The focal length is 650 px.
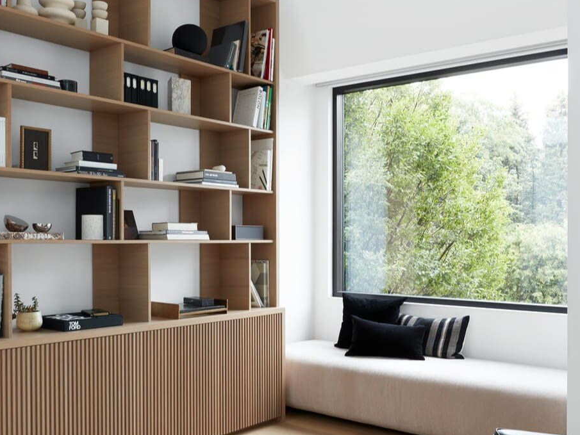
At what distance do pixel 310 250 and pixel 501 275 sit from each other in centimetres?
144

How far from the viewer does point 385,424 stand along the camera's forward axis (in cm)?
388

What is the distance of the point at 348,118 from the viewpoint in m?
5.06

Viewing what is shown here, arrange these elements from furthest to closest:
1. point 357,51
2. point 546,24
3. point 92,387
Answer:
1. point 357,51
2. point 546,24
3. point 92,387

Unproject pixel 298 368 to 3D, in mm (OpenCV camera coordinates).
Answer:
(58, 1000, 4295)

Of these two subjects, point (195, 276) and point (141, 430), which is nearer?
point (141, 430)

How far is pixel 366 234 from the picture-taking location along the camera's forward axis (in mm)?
4958

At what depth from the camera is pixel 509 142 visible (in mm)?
4302

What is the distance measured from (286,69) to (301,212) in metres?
1.07

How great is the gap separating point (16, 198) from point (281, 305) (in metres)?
2.14

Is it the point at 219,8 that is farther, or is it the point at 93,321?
the point at 219,8

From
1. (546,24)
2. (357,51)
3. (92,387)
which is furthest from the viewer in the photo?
(357,51)

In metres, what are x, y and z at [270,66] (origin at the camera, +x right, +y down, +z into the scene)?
(-0.13, -0.99, 4.28)

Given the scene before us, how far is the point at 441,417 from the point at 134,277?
6.15ft

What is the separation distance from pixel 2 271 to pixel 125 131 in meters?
1.09

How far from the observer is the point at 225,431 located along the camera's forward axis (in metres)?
3.84

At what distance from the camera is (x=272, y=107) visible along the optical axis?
14.2 feet

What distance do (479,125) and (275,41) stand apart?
58.3 inches

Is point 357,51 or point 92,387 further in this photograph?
point 357,51

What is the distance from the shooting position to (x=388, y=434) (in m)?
3.95

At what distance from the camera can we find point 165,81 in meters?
3.94

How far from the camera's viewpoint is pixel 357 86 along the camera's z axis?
16.3 ft

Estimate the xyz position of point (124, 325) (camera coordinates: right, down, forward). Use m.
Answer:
(-0.86, 0.56, 3.35)
